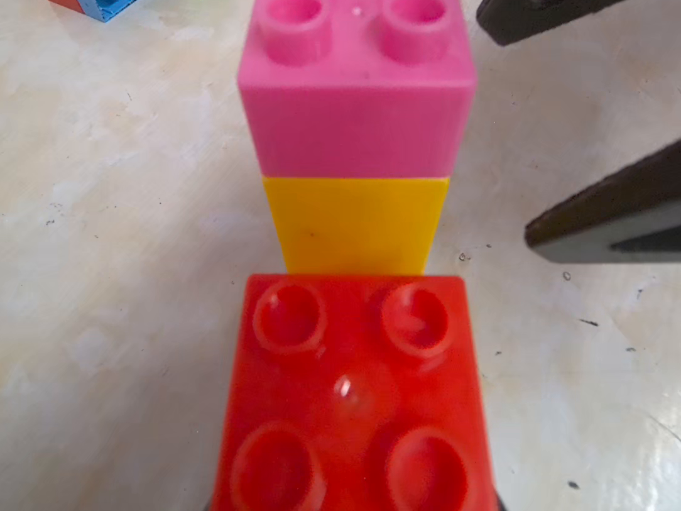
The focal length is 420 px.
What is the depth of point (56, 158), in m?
0.207
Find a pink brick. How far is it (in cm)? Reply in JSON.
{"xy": [357, 54], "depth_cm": 5.9}
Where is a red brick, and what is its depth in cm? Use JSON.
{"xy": [354, 428], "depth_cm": 5.7}
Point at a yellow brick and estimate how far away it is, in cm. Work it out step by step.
Position in the image: (354, 224)
Edges: (275, 225), (437, 227)
Size in the image = sqrt((437 - 275)^2 + (227 - 225)^2) = 162 px
Physical size: about 3.1 cm
Distance from the camera = focal length * physical size / size in the image = 420 * 3.1 / 162 = 8.0 cm
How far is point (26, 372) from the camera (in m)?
0.150
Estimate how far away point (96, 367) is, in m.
0.151
